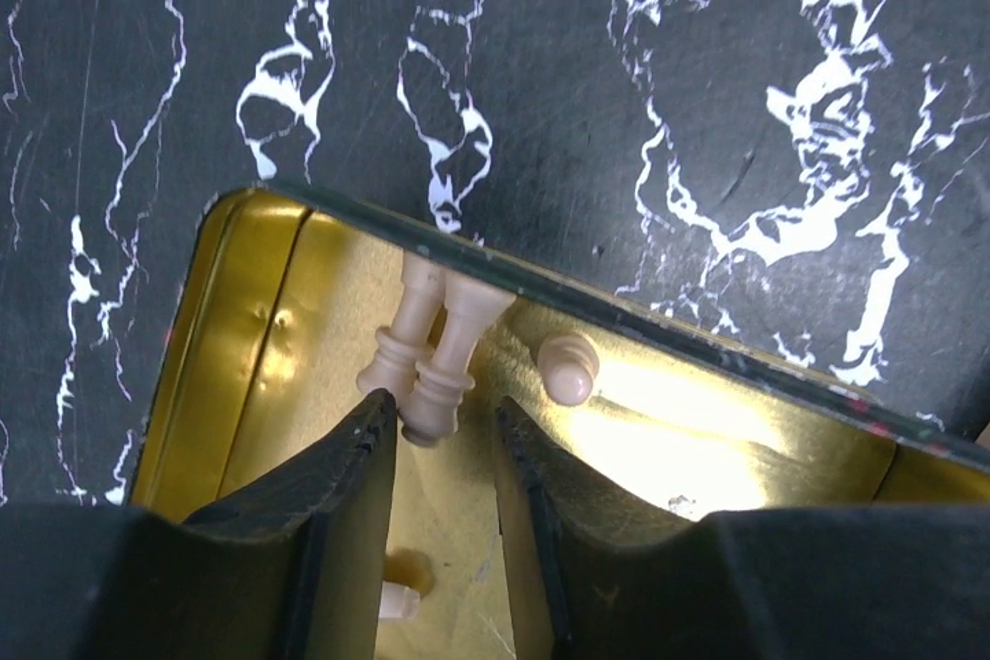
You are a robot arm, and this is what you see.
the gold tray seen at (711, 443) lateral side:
right
